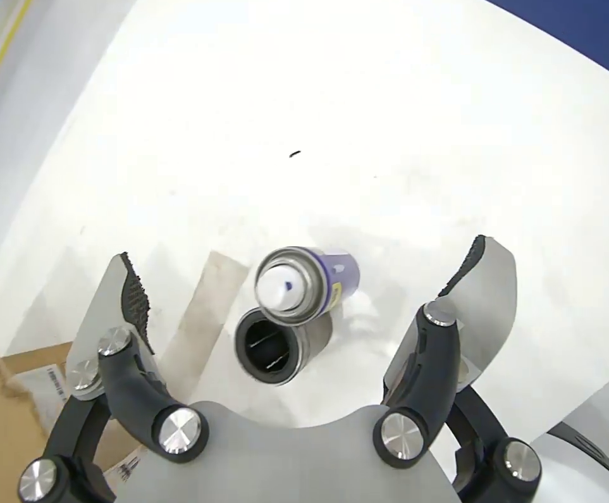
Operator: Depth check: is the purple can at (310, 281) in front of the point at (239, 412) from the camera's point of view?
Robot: yes
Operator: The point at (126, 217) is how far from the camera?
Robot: 349 mm or so.
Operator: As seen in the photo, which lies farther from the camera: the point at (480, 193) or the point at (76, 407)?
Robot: Farther: the point at (480, 193)
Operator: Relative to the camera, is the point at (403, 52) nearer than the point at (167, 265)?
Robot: yes
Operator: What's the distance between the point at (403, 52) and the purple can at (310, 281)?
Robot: Somewhere around 197 mm.
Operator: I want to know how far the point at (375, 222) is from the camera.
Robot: Depth: 237 mm.
